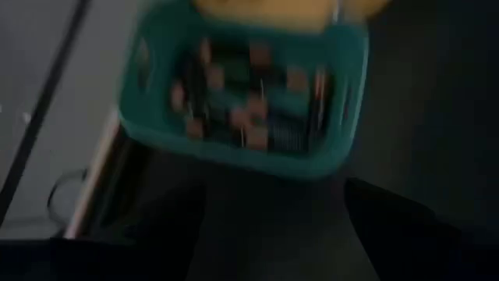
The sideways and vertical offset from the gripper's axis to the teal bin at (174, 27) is 3 inches left and 3 inches up.
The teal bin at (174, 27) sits 6 inches from the gripper's fingertips.
